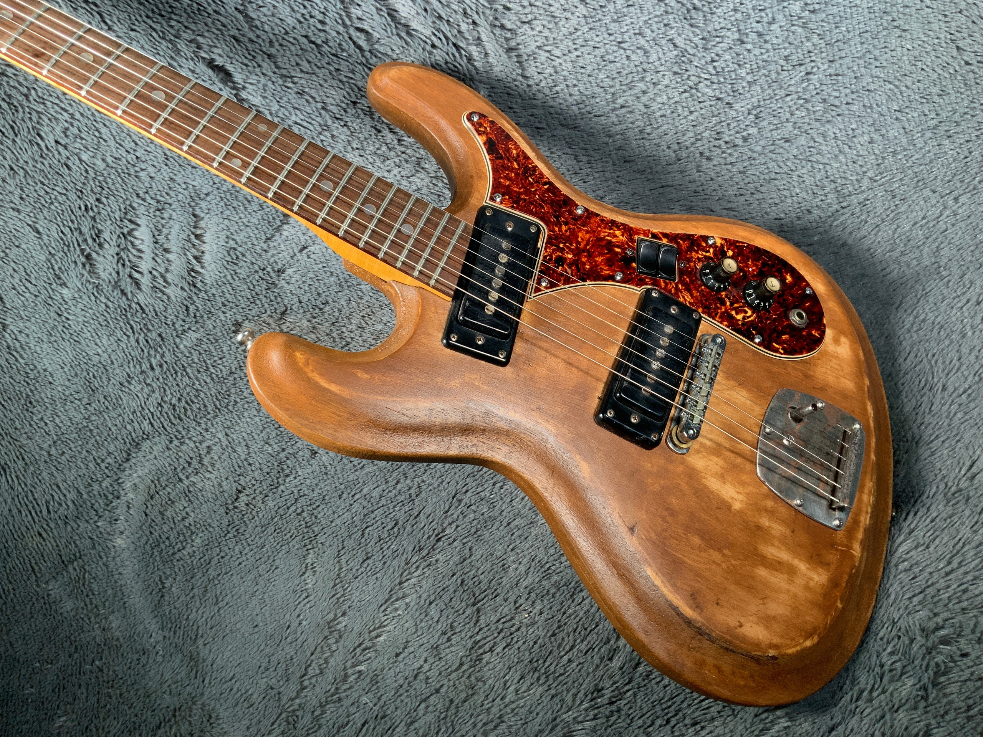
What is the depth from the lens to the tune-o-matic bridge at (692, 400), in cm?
54.9
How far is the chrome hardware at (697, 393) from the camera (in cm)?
54.9
